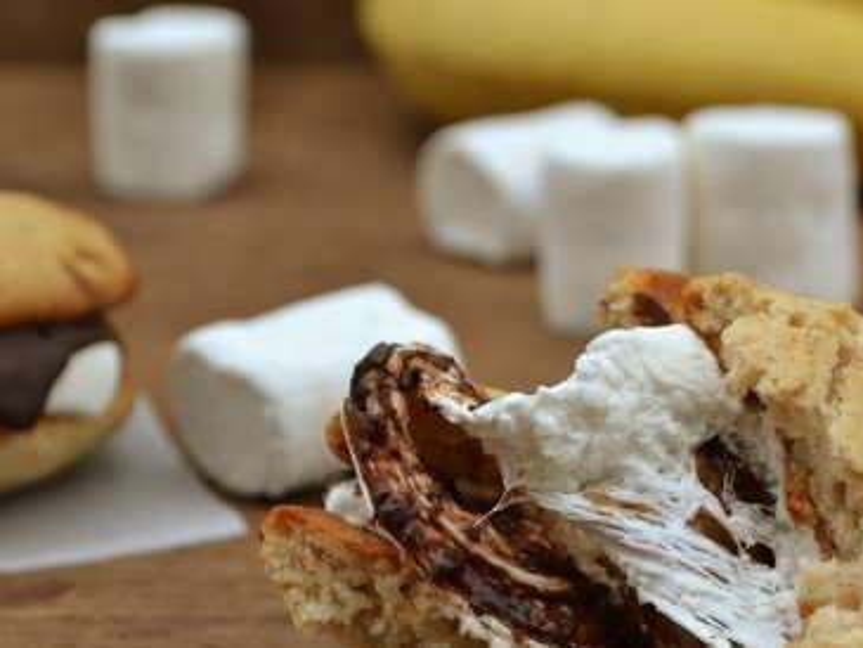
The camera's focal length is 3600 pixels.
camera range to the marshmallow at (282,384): 15.6in
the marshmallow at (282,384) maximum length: 1.1in
